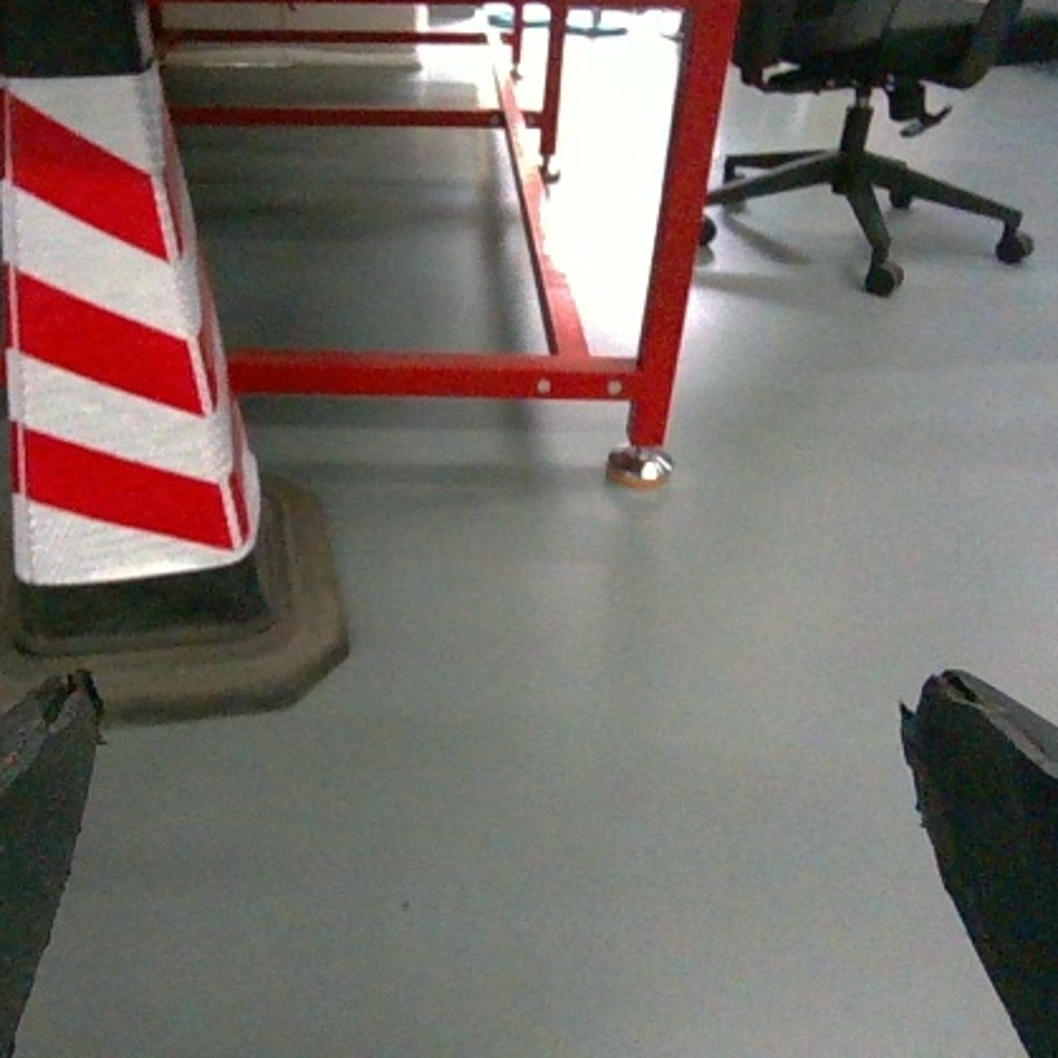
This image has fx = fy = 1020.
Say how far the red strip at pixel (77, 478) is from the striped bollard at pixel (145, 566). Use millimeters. around 99mm
